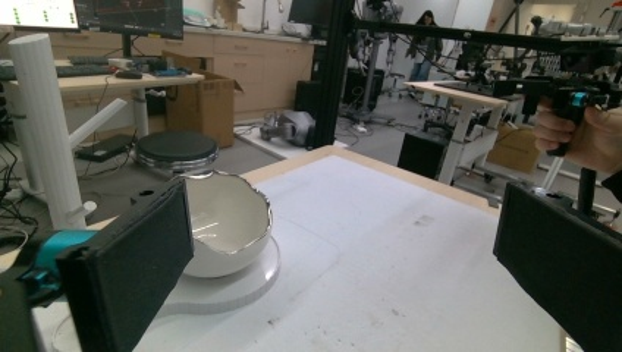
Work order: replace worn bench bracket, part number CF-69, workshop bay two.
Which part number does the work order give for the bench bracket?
CF-69
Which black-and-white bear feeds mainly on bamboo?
The giant panda
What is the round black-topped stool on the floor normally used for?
It is normally used for sitting on.
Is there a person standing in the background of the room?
Yes, there is.
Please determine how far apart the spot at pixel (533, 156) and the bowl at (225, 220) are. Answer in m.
3.27 m
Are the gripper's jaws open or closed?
The gripper is open, with a wide gap between its jaws.
